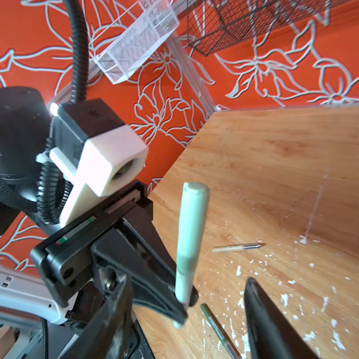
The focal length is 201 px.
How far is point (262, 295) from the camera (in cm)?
7.9
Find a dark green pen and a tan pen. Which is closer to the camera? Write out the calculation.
Dark green pen: pixel (217, 329), depth ≈ 36.8 cm
Tan pen: pixel (237, 247), depth ≈ 44.6 cm
Comparison: 36.8 < 44.6
Answer: dark green pen
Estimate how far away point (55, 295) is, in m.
0.152
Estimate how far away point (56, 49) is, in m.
0.594
